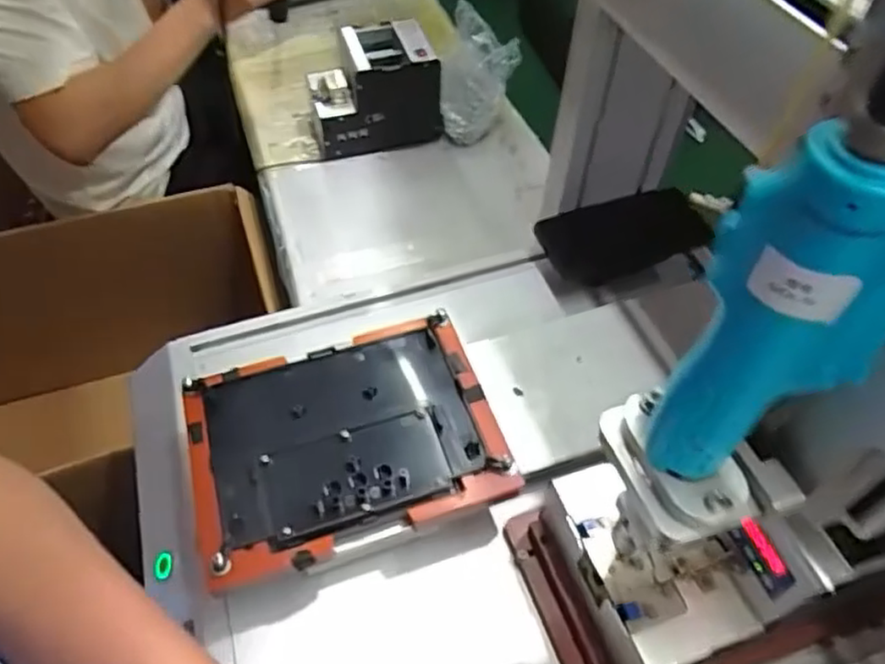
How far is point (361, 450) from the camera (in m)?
0.491
